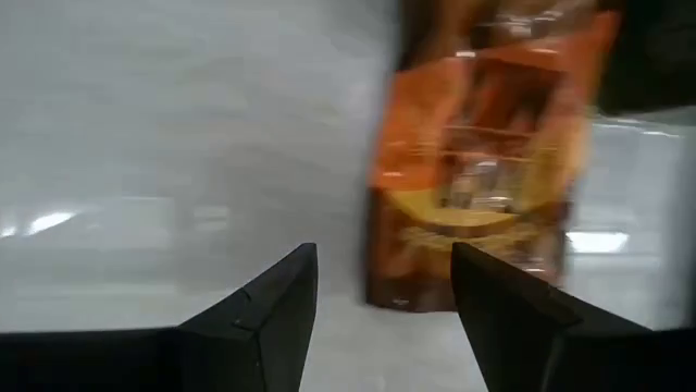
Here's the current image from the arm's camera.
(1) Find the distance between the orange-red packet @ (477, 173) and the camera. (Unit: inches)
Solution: ~5.0in
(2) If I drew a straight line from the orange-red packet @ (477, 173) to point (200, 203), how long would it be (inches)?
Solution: ~3.9in
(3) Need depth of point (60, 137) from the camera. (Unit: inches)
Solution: ~4.6in
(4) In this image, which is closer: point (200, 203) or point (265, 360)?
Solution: point (265, 360)
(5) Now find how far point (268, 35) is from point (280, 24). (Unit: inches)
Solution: ~0.2in
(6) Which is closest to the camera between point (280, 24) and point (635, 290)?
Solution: point (280, 24)
